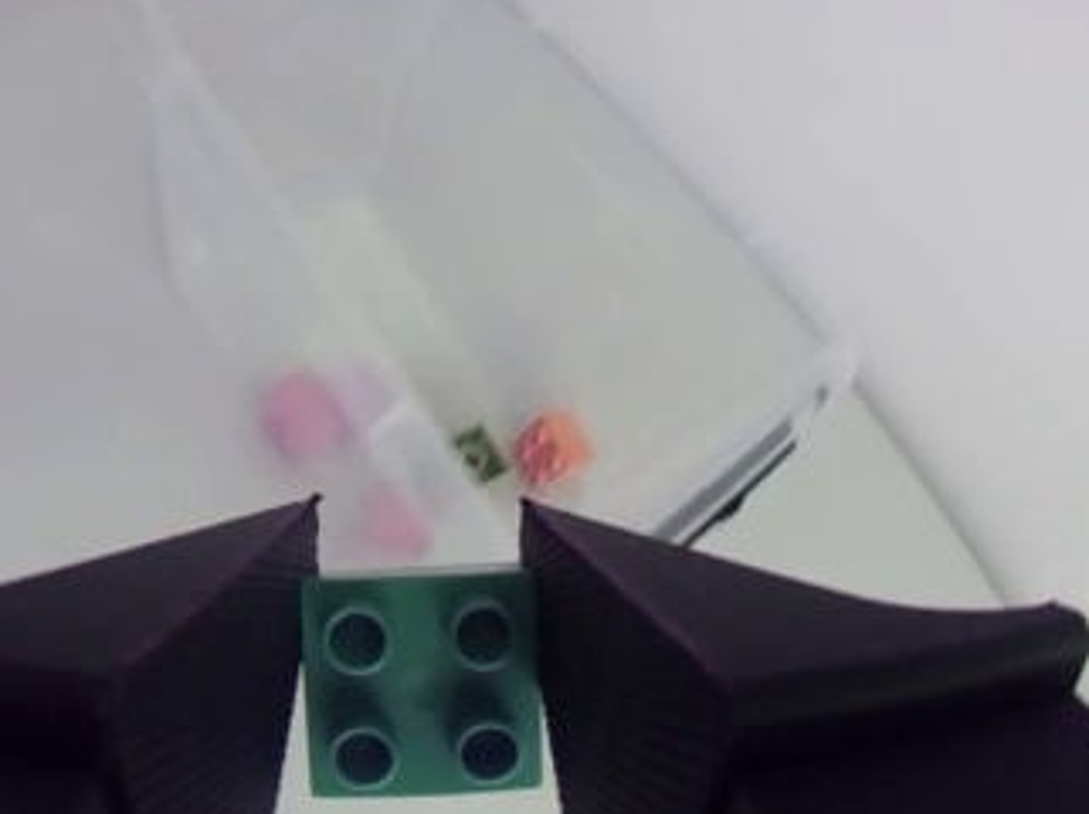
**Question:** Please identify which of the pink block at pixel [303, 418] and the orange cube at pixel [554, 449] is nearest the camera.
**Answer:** pink block

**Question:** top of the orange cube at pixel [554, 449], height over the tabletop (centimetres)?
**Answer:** 3.4

